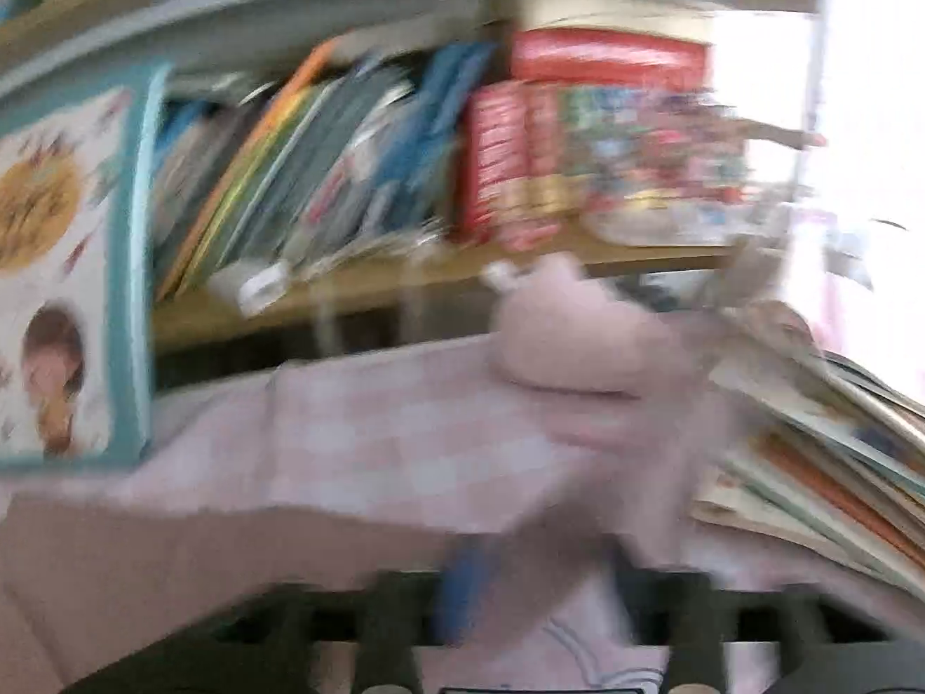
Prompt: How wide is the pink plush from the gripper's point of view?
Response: 0.102m

